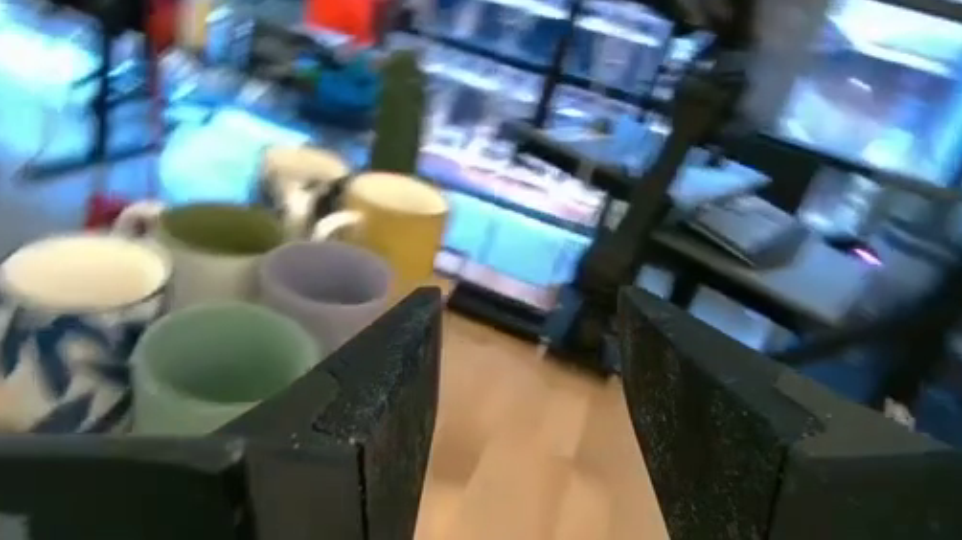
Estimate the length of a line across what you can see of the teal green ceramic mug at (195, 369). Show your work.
Actual size ≈ 8.8 cm
Edge pixels: (134, 404), (288, 318)
Apparent size = √((288 − 134)² + (404 − 318)²) = 176 px
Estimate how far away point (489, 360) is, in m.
0.814
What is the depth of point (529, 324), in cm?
89.4
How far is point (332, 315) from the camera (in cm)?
39.0
